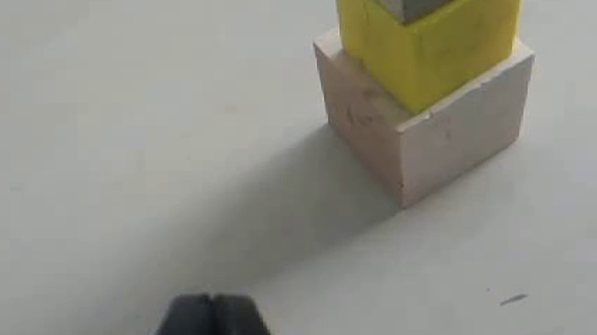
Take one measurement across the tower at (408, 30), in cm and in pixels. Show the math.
Actual size: about 8.7 cm
Endpoints: (334, 30), (515, 30)
Apparent size = 515 - 334 = 181 px
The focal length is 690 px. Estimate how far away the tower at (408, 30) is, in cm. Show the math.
Depth = focal length * actual size / apparent size = 690 * 8.7 / 181 = 33.2 cm
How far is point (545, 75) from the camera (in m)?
0.429
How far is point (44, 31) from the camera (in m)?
0.574
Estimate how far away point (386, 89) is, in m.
0.356
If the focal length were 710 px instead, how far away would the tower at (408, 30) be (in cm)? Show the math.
Depth = focal length * actual size / apparent size = 710 * 8.7 / 181 = 34.1 cm
